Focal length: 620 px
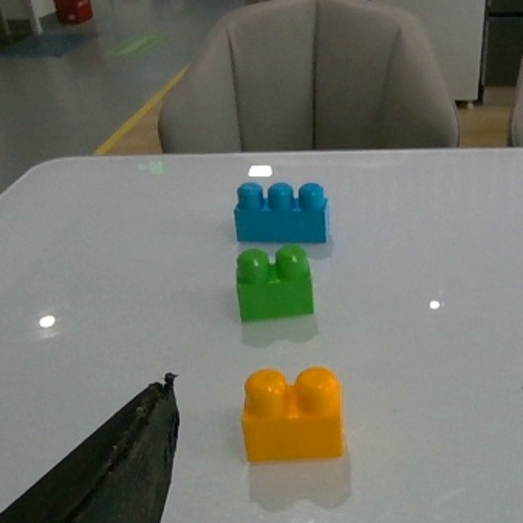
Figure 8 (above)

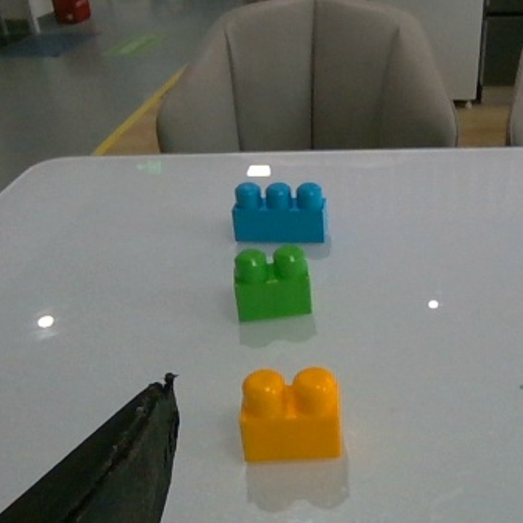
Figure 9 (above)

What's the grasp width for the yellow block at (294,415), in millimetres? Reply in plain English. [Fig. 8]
Around 61 millimeters, I'd say.
